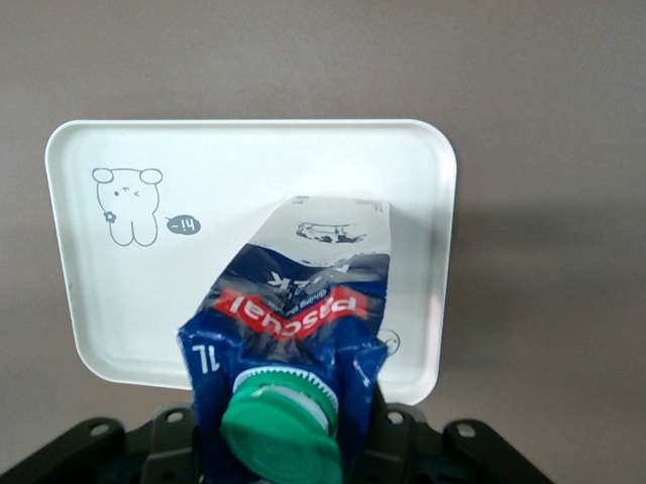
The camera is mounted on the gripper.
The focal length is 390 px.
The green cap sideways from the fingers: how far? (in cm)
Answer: Left by 0.1 cm
